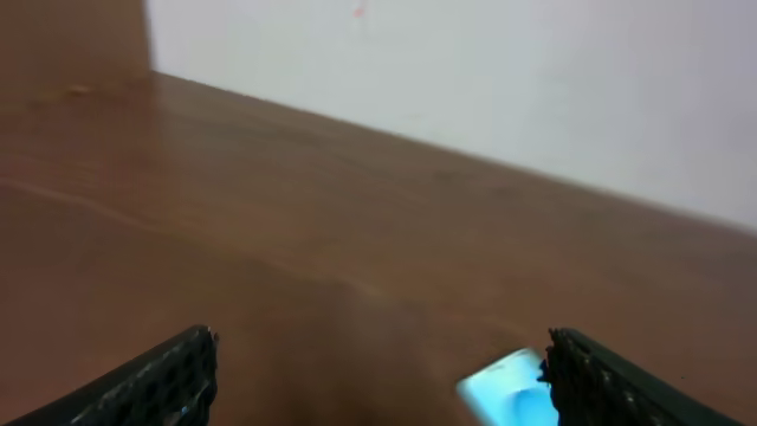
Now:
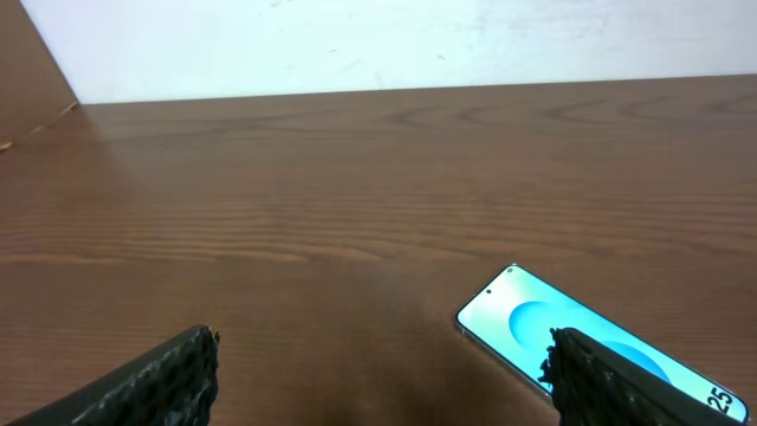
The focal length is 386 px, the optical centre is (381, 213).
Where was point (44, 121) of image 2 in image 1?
[121, 77]
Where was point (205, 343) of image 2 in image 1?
on the gripper
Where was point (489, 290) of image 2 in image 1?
[491, 368]
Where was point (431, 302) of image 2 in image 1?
[434, 362]
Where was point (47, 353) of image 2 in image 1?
[71, 297]
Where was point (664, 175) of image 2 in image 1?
[679, 307]
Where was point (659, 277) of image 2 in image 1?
hidden
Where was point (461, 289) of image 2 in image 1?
[465, 358]
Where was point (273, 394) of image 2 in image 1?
[268, 405]
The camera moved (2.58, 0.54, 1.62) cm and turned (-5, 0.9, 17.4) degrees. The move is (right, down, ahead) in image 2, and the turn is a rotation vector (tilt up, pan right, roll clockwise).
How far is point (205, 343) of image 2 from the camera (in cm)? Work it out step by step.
Match in image 1: it moves with the camera, so can't triangulate
Estimated depth ~ 9.4 cm
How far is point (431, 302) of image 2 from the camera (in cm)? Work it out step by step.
Match in image 1: (434, 362)
Lens distortion: small
Corrected for the turn = (434, 362) rotated by (5, -0.9, -17.4) degrees = (462, 304)
Shift in x = 462 - 431 = 31 px
Pixels from centre = 462 - 381 = 81 px
Depth = (focal length * move right - pixels from centre * move ahead) / shift = (386 * 2.58 - 81 * 1.62) / 31 = (995.88 - 131.22) / 31 = 864.66 / 31 = 27.9 cm
